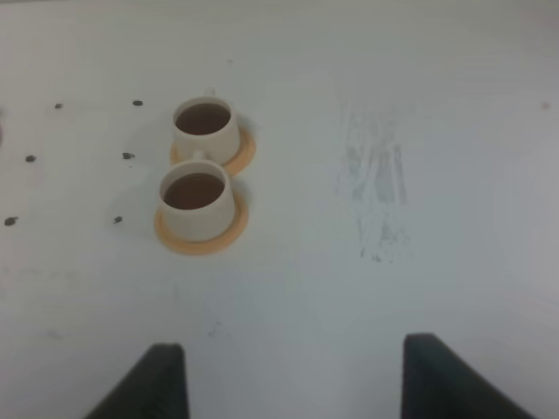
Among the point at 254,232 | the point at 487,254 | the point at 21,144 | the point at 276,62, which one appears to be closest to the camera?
the point at 487,254

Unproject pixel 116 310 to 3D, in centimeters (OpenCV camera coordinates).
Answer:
(-11.5, 7.2, 41.9)

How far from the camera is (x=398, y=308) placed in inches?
15.91

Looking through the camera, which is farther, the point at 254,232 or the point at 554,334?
the point at 254,232

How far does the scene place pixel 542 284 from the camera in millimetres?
409

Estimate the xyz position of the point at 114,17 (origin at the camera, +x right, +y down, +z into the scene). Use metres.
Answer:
(-0.188, -0.218, 0.679)

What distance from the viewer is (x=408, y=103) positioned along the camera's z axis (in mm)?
542

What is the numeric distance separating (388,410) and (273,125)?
27.3 centimetres

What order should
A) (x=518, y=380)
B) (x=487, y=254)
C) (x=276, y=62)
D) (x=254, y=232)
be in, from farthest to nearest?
(x=276, y=62)
(x=254, y=232)
(x=487, y=254)
(x=518, y=380)

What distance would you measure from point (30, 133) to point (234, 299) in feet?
0.912

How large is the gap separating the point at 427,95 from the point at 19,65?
42.0 centimetres

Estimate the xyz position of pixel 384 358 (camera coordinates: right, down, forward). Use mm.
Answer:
(67, 95, 381)

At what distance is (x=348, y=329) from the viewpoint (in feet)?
1.300

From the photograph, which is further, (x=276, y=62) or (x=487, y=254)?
(x=276, y=62)

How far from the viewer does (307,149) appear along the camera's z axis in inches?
20.18

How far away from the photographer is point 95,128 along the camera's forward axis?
1.811 ft

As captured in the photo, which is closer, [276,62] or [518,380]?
[518,380]

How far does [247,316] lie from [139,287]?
3.37 inches

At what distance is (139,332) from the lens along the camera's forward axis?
0.406 m

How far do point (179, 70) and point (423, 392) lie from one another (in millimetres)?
543

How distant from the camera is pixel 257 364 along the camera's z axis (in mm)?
385

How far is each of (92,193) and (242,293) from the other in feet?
0.552

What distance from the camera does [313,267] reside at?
1.415 ft
